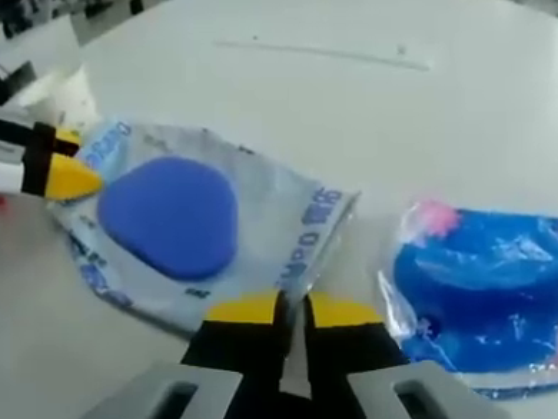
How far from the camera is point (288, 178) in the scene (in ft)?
0.60

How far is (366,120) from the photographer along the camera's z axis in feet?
0.74

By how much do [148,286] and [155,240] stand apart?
0.03 m

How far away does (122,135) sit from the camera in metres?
0.22

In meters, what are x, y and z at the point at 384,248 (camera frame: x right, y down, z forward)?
(0.057, 0.022, 0.158)

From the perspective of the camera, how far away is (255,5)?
19.77 inches

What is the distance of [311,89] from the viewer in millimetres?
264

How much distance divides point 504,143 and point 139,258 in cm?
27.4

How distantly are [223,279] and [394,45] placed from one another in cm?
33.3

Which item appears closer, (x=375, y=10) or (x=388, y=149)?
(x=388, y=149)

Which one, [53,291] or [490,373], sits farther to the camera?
[53,291]

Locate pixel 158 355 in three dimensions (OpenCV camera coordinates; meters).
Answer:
(-0.061, 0.077, 0.135)

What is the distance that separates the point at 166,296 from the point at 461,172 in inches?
7.79

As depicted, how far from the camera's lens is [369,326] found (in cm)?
8.7

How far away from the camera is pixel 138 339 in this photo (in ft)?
0.46

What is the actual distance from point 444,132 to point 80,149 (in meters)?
0.29

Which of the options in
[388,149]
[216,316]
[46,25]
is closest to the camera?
[216,316]

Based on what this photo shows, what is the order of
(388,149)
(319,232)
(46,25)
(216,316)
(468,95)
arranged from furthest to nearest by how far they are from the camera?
(46,25)
(468,95)
(388,149)
(319,232)
(216,316)

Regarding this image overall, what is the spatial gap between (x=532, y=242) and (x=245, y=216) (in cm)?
16.8

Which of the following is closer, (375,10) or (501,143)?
(501,143)

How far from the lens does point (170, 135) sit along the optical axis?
0.22m

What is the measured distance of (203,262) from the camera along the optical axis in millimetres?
153

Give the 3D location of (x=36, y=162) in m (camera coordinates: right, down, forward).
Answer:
(-0.162, -0.023, 0.153)
